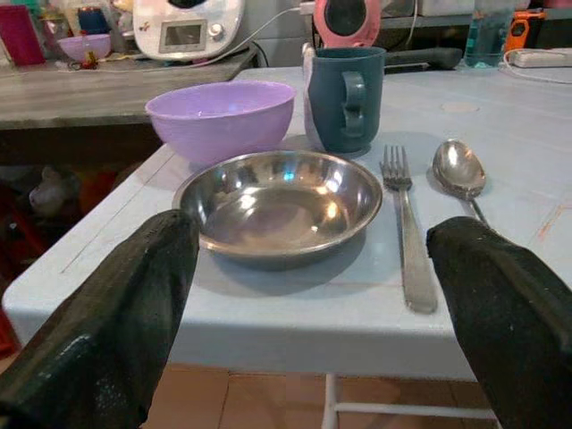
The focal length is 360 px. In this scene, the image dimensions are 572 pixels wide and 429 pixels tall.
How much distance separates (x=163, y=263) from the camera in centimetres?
7.7

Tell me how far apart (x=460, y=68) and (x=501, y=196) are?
19.90 inches

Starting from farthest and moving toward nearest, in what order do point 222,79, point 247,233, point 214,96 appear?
point 222,79, point 214,96, point 247,233

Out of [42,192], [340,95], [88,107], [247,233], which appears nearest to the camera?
[247,233]

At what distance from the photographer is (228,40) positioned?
84.4 cm

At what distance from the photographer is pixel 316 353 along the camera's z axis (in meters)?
0.192

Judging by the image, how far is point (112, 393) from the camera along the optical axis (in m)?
0.060

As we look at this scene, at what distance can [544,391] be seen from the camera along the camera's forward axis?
61 mm

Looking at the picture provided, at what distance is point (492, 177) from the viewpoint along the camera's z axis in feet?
1.020

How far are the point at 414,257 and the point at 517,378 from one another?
0.526 ft

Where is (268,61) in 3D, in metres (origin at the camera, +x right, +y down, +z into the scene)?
(-0.059, -0.478, 1.154)

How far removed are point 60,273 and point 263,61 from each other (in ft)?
3.332

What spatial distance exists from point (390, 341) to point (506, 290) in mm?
124

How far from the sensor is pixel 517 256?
0.072m

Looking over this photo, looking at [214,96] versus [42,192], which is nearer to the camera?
[214,96]

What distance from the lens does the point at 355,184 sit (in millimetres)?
261

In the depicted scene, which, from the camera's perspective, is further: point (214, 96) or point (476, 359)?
point (214, 96)

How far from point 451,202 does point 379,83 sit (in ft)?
0.408

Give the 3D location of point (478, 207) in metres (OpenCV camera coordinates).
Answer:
(0.141, -0.003, 0.267)

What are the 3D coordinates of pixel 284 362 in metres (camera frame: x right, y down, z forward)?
(-0.001, 0.082, 0.198)

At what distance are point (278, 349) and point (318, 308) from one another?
0.031 meters

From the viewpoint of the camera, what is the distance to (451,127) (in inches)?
16.67

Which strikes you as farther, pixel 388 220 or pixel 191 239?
pixel 388 220
